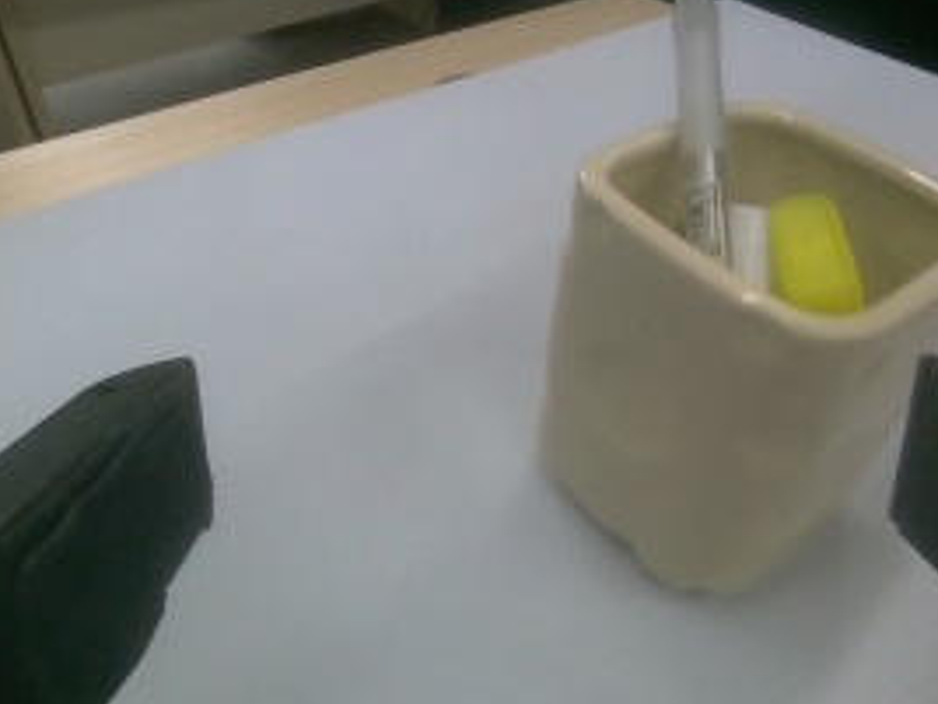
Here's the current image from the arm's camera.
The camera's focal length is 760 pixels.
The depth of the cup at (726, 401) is 162 millimeters.
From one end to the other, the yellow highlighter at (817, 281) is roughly 25 millimeters.
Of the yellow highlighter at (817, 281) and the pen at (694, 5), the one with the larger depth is the pen.
